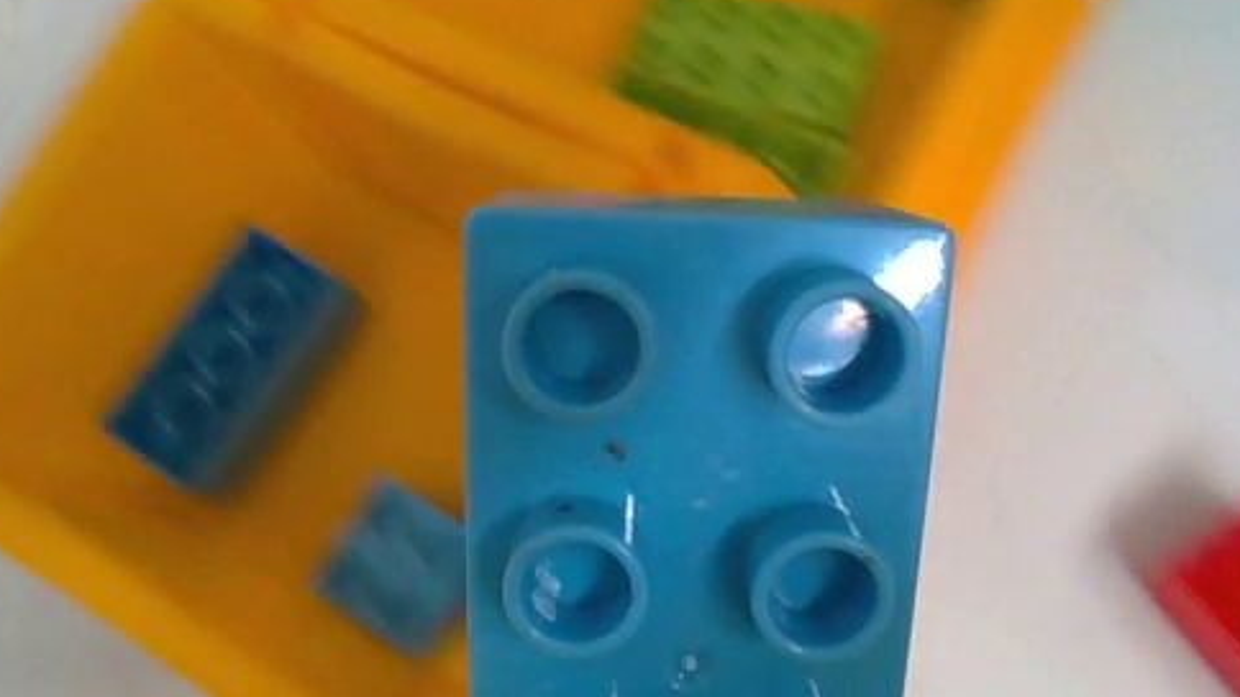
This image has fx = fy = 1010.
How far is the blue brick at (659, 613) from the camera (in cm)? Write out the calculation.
Actual size ≈ 3.2 cm
Opposite edges: (467, 613), (910, 613)
Size in the image = 910 - 467 = 443 px
Depth = focal length · actual size / size in the image = 1010 · 3.2 / 443 = 7.3 cm
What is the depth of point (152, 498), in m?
0.25
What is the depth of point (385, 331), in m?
0.27
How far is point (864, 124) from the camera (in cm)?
26.5
